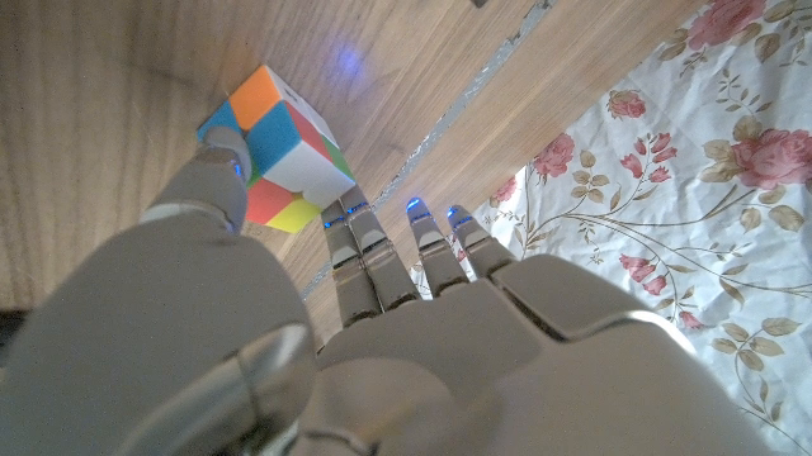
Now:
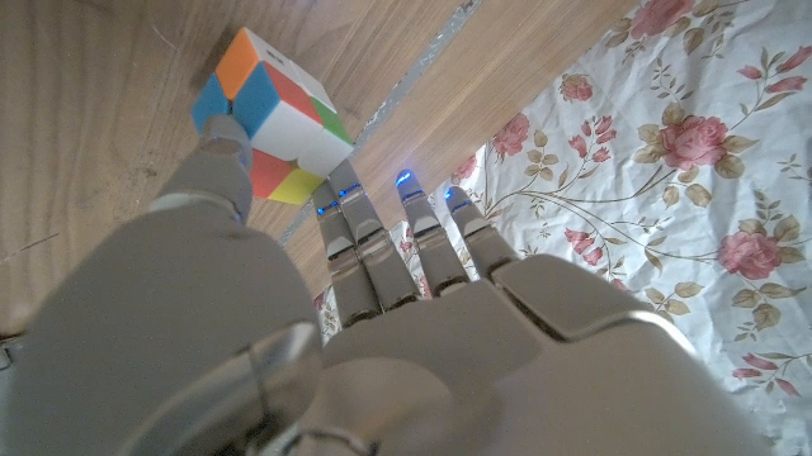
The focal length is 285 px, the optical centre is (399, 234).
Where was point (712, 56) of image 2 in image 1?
[792, 63]
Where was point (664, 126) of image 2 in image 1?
[736, 141]
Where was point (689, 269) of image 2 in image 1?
[780, 302]
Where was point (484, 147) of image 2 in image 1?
[524, 169]
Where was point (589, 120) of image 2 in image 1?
[643, 138]
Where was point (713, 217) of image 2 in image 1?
[808, 242]
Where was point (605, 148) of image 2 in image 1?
[664, 168]
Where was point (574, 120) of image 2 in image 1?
[625, 139]
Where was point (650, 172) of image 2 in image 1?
[721, 193]
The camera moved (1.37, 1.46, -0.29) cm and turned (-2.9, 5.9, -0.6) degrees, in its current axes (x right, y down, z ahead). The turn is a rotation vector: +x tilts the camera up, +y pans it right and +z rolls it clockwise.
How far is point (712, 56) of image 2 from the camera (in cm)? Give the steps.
Match in image 1: (792, 63)
Lens distortion: small, but non-square pixels can throw off triangulation
Depth by eye ≈ 31.1 cm
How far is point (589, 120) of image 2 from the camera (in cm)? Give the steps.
Match in image 1: (643, 138)
Lens distortion: small, but non-square pixels can throw off triangulation
Depth by eye ≈ 38.3 cm
